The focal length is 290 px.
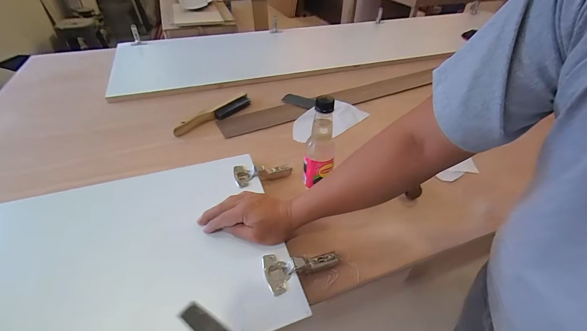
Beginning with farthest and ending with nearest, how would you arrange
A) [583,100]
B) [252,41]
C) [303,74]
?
[252,41] → [303,74] → [583,100]

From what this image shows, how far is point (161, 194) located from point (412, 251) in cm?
48.1

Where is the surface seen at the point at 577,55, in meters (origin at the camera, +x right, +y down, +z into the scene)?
(0.205, -0.079, 0.205)

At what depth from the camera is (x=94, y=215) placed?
0.518 m

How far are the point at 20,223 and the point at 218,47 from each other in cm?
107.0

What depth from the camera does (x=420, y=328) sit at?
40.98 inches

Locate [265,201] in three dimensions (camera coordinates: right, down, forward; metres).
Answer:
(-0.045, 0.058, 0.458)

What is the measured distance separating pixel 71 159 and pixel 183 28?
154.1cm

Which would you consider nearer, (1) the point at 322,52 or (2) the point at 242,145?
(2) the point at 242,145

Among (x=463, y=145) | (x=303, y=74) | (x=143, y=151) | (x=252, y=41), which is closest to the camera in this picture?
(x=463, y=145)

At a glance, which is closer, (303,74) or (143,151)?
(143,151)

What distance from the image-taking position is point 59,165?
0.615m

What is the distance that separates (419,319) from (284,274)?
894mm

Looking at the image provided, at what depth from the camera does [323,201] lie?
42.1cm

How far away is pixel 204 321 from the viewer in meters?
0.329

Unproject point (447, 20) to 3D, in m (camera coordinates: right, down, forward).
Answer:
(0.838, -0.790, 1.553)

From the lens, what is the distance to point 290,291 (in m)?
0.397

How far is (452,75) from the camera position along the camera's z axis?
30.8 centimetres

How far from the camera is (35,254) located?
18.58 inches

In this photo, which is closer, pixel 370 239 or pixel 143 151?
pixel 370 239

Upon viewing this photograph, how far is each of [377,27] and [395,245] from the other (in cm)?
130.6

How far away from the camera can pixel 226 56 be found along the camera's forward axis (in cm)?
138.5

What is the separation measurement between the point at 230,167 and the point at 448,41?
61.81 inches
